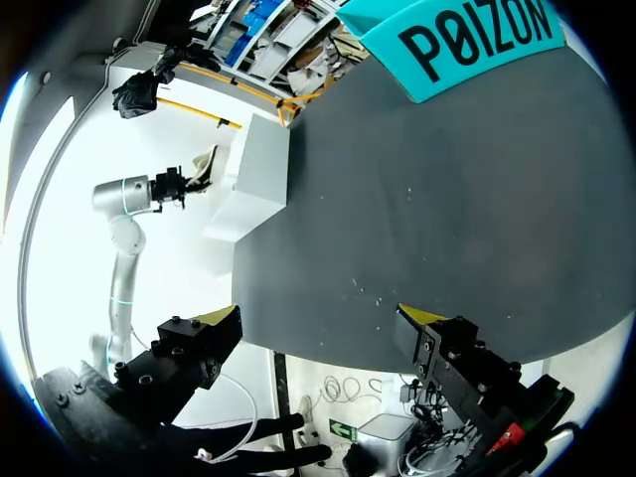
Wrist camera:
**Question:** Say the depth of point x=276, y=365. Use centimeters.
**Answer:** 154

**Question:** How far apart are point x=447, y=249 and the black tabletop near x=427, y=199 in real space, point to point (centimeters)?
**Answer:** 7

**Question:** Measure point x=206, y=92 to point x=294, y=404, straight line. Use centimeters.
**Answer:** 310

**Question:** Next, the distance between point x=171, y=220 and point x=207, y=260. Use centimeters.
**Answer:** 43

